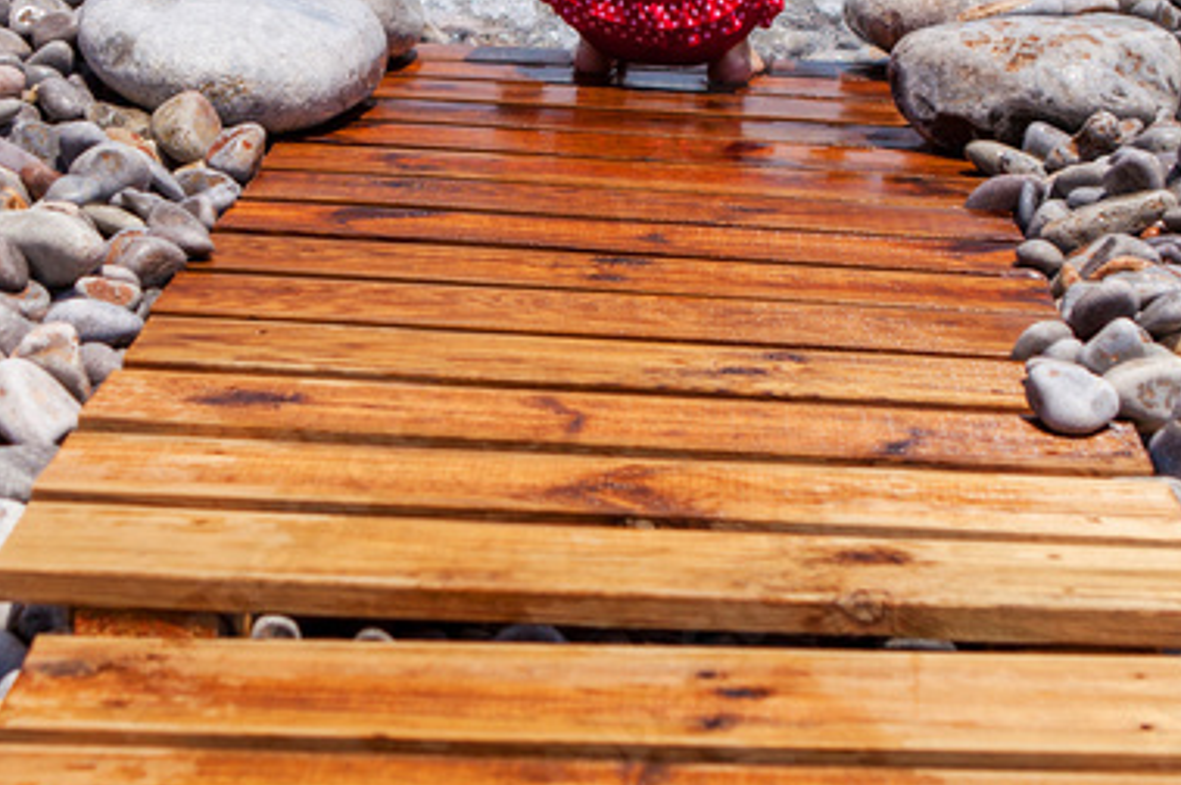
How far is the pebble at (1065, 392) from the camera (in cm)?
319.9
